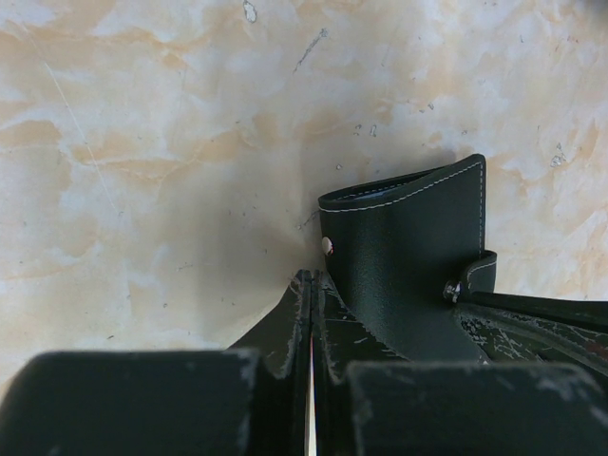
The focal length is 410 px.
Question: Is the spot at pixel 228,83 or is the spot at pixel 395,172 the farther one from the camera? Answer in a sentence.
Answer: Between the spot at pixel 228,83 and the spot at pixel 395,172, the one lying at greater depth is the spot at pixel 395,172.

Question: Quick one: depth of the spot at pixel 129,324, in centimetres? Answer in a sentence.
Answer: Relative to the camera, the spot at pixel 129,324 sits at a depth of 12.9 cm.

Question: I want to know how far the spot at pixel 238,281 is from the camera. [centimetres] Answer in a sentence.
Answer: Relative to the camera, the spot at pixel 238,281 sits at a depth of 14.2 cm.

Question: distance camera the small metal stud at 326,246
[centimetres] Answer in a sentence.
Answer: The distance between the camera and the small metal stud at 326,246 comes out to 14.8 cm.

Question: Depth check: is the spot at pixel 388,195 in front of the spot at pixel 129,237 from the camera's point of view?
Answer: no

